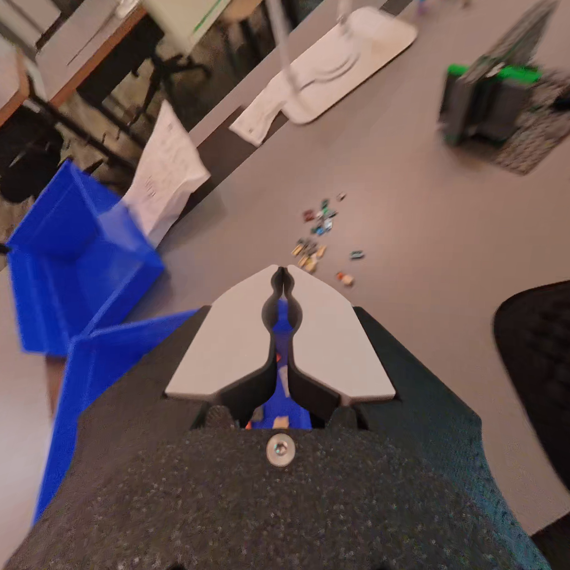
[request] Is it the spot at (495,144) or the spot at (235,180) that's closer to the camera?
[reply] spot at (495,144)
[request] How much is the distance from the spot at (222,109) to the spot at (46,260) in centimetres? Number only.
[reply] 48.6
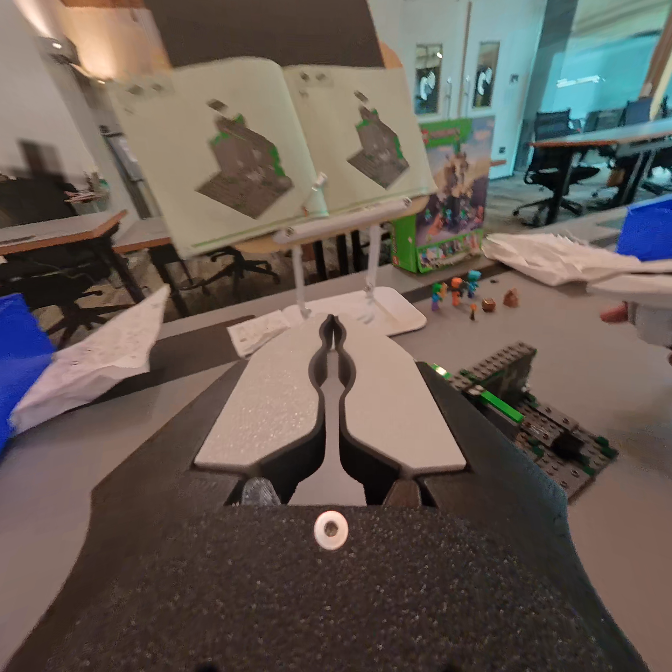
[request] Is it the spot at (60,501) or the spot at (671,46) that's closer to the camera?
[reply] spot at (60,501)
[request] How much is the distance from the spot at (533,216) to the spot at (60,501) in centimetres? Number only.
[reply] 430.3
